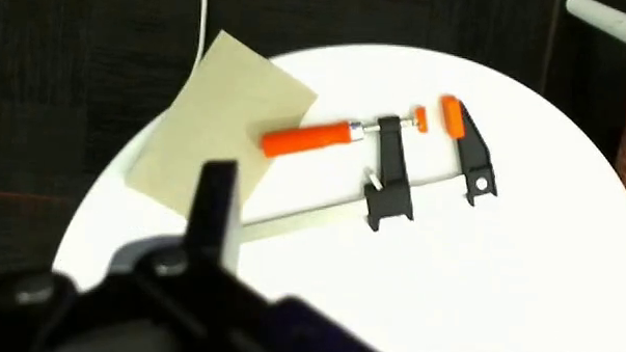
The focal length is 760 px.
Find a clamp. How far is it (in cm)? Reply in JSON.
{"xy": [474, 157], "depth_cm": 69.8}
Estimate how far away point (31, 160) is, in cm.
140.5
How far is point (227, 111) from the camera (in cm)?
69.0
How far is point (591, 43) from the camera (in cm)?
148.6
